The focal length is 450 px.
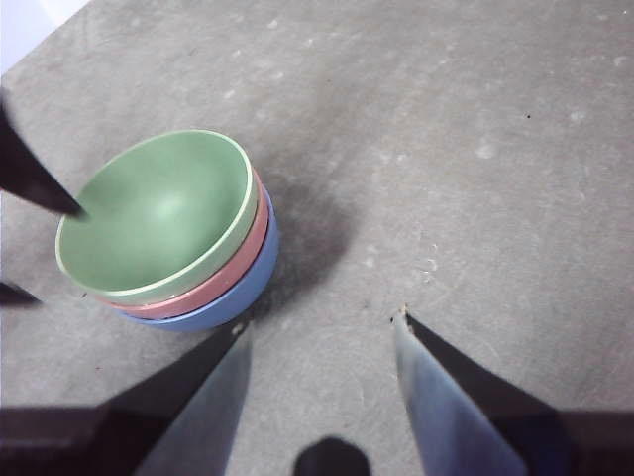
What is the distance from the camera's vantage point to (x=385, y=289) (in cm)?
36.2

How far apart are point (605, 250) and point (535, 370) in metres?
0.110

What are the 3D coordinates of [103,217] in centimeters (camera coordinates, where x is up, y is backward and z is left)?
(1.5, -36.2, 17.9)

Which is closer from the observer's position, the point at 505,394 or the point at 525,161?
the point at 505,394

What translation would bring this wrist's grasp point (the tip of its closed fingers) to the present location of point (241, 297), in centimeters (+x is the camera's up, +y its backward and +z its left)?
(-2.0, -19.7, 6.2)

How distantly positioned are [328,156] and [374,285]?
0.158 metres

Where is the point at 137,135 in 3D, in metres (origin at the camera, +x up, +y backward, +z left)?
(0.125, -0.552, 0.231)

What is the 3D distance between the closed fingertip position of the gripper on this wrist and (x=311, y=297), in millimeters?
242

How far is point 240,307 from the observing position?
339 mm

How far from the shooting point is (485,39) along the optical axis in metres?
0.496

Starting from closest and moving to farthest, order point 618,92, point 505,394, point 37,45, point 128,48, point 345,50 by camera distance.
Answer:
1. point 505,394
2. point 618,92
3. point 345,50
4. point 128,48
5. point 37,45

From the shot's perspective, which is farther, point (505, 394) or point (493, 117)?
point (493, 117)

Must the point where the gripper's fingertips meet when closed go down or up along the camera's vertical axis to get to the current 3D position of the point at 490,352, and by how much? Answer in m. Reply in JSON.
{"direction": "down", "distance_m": 0.056}

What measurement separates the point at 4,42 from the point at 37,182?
62.3 centimetres

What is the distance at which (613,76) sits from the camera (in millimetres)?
423

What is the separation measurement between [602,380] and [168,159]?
0.360m

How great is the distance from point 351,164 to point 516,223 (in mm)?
164

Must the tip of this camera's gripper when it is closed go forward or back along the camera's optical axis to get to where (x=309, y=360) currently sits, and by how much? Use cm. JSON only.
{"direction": "forward", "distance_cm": 21.2}

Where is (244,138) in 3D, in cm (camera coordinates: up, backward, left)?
(11.1, -50.4, 9.1)

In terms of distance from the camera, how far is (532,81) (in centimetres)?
44.5

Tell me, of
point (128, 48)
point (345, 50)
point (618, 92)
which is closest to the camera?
point (618, 92)

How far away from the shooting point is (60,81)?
0.667m

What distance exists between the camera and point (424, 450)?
107 mm

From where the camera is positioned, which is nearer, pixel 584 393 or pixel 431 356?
pixel 431 356

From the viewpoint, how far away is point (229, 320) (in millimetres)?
344

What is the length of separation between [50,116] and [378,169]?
48.3 cm

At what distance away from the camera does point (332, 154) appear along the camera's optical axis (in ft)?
1.503
